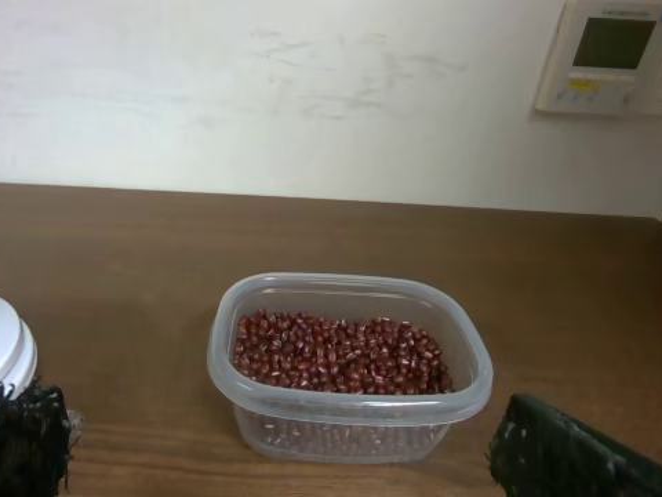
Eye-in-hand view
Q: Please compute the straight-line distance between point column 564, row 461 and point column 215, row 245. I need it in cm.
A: Straight line: 44.5cm.
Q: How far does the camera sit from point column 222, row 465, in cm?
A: Depth: 26.3cm.
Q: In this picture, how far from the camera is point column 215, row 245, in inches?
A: Roughly 19.3in.
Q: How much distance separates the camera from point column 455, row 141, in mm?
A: It's about 612mm away.
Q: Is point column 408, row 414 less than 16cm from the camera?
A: Nope
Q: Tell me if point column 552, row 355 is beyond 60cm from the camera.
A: Nope
